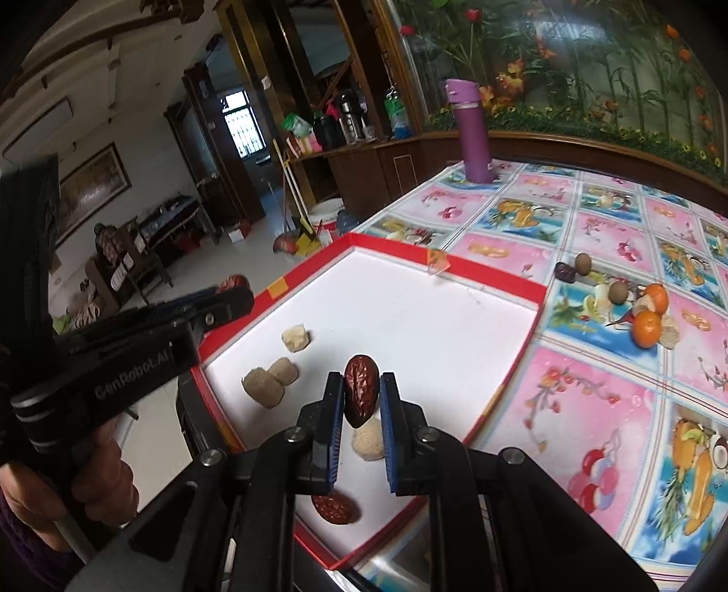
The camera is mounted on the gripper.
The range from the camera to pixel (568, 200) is 360 millimetres.
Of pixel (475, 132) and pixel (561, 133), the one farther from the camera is pixel (561, 133).
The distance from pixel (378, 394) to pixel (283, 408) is 130 millimetres.
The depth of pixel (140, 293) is 2542 millimetres.
